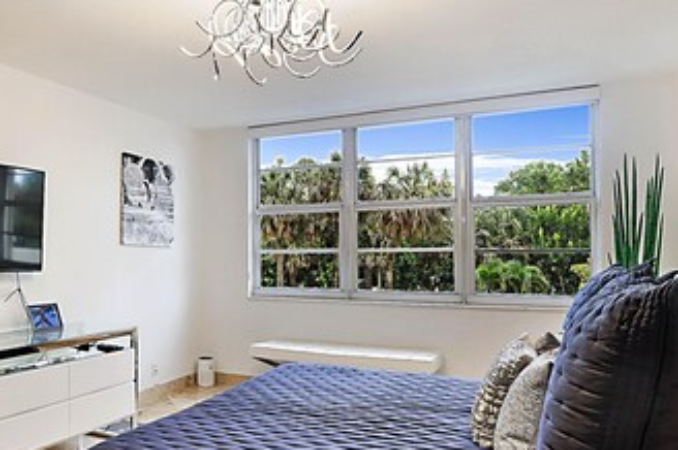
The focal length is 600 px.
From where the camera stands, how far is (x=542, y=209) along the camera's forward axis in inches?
195

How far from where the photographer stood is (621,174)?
15.4ft

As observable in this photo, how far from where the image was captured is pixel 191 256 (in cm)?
553

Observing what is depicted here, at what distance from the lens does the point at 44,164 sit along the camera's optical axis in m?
3.77

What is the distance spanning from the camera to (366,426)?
7.05 ft

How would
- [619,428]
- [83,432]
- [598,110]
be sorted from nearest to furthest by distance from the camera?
[619,428]
[83,432]
[598,110]

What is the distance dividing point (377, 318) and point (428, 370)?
2.38 ft

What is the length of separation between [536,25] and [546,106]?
4.90 ft

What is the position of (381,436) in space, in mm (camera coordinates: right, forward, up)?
(132, 2042, -725)

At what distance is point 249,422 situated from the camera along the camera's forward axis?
2.10 meters

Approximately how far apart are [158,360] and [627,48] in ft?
13.1

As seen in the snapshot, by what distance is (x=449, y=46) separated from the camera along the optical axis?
3.68 metres

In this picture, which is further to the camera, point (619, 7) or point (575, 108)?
point (575, 108)

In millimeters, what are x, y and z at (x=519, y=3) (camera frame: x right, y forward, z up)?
(811, 3142, 1036)

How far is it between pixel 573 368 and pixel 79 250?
357cm

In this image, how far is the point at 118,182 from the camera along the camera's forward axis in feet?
14.8

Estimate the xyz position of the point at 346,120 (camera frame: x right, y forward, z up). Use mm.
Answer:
(15, 5346, 885)

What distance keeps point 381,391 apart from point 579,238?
2.78 meters

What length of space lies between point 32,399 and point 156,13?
2.10 m

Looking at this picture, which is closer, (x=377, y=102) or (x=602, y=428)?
(x=602, y=428)

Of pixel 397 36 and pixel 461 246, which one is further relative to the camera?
pixel 461 246

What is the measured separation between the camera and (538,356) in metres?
2.19

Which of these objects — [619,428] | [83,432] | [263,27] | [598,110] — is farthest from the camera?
[598,110]
